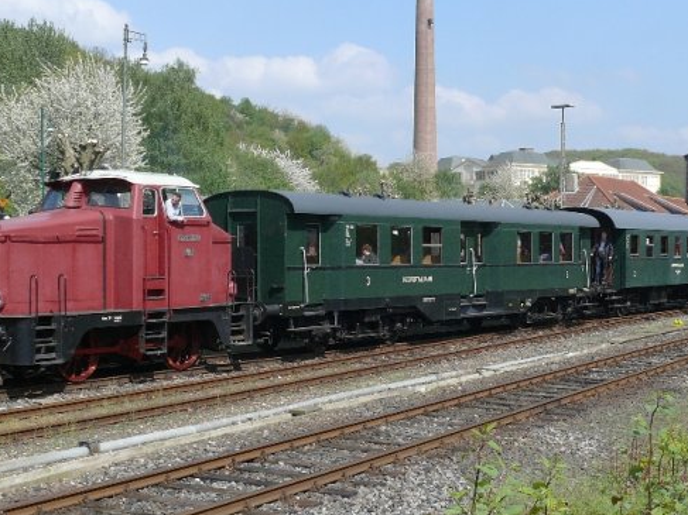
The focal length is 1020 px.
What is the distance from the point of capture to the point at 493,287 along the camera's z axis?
24.9 m

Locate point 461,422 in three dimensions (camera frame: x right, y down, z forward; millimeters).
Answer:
(1555, 2191, 13416)

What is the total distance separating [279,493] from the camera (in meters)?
9.62

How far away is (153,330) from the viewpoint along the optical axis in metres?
17.3

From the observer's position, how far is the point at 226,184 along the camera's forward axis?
6266 cm

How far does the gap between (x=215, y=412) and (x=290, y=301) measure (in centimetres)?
540

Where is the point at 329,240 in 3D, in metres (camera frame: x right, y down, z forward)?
(-0.27, -0.34, 20.29)

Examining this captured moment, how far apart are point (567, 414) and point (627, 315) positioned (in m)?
18.7

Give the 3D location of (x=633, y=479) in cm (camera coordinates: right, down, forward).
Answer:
(262, 201, 906)

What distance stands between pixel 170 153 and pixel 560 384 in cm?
5020

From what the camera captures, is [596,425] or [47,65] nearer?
[596,425]

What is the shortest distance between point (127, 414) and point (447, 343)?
10.7m

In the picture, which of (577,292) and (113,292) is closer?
(113,292)

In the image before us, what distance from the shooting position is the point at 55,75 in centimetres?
6452

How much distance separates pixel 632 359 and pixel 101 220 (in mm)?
10631

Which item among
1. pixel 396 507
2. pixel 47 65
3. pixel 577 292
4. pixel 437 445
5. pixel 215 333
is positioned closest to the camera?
pixel 396 507

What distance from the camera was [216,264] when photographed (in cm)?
1806

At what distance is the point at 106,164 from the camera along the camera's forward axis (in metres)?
55.5

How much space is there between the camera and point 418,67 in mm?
75883

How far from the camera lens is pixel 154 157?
63.5 meters

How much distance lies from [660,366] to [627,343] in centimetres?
504

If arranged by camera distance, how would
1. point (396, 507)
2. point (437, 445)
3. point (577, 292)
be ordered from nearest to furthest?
point (396, 507) → point (437, 445) → point (577, 292)

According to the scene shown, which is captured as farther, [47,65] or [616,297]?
[47,65]
